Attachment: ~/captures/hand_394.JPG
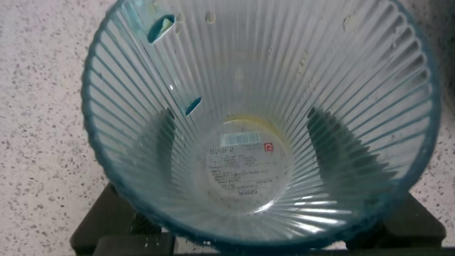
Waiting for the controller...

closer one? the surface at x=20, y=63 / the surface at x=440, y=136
the surface at x=440, y=136
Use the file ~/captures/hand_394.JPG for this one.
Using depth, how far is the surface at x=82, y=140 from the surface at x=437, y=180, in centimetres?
29.6 cm
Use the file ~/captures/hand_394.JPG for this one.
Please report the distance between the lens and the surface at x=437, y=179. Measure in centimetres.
17.2 cm
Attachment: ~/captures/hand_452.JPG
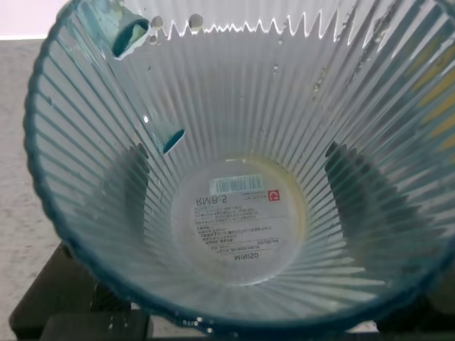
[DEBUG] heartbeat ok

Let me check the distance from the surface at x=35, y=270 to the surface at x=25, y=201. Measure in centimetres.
7.1 cm
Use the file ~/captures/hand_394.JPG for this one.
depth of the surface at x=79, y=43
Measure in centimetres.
22.7 cm
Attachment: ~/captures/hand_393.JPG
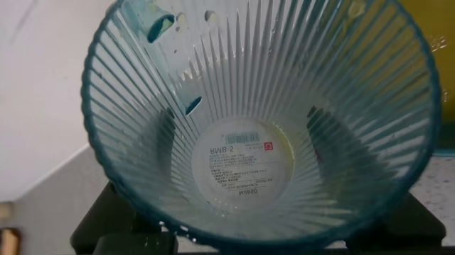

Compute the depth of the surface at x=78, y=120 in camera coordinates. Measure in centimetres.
48.6 cm
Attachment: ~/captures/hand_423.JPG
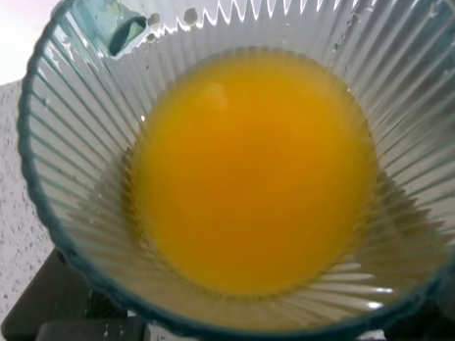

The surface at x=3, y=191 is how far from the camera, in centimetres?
25.7 cm
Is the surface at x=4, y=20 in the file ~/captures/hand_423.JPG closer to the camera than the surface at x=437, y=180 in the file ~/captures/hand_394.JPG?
no
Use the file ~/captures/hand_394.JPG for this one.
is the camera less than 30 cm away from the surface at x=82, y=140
yes
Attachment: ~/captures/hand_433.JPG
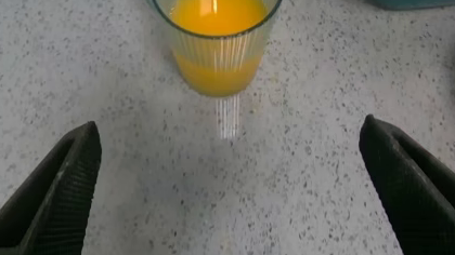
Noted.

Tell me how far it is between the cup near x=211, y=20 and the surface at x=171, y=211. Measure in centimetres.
15.3 cm
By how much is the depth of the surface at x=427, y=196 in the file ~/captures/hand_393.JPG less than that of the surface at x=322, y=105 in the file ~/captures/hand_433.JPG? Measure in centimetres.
10.9 cm
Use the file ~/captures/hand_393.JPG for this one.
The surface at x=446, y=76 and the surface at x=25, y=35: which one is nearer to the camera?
the surface at x=446, y=76
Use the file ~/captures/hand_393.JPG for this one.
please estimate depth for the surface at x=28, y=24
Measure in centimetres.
27.8 cm
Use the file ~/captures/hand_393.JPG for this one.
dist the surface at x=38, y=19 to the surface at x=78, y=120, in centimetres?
25.4 cm
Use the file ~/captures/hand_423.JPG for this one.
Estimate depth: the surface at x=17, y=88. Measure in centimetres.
28.9 cm
